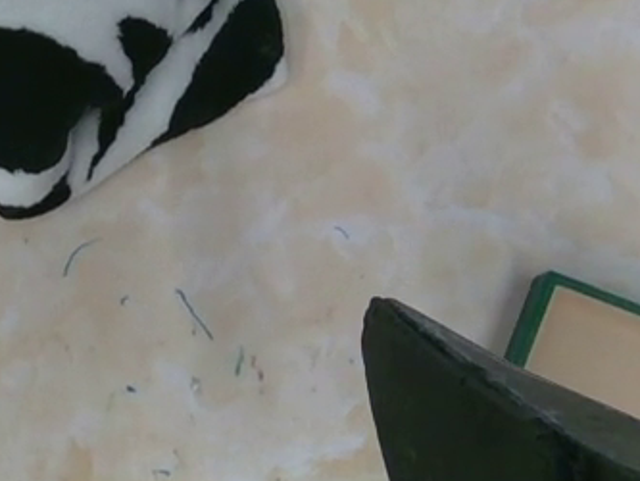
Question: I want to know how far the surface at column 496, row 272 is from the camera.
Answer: Roughly 33.4 centimeters from the viewpoint.

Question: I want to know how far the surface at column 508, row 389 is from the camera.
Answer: Roughly 10.8 centimeters from the viewpoint.

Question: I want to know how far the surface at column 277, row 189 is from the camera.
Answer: Roughly 33.9 centimeters from the viewpoint.

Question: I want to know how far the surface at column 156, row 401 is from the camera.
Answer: Roughly 32.5 centimeters from the viewpoint.

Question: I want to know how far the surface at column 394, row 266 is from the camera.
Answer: Roughly 33.4 centimeters from the viewpoint.

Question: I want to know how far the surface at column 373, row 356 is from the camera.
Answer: Roughly 15.0 centimeters from the viewpoint.

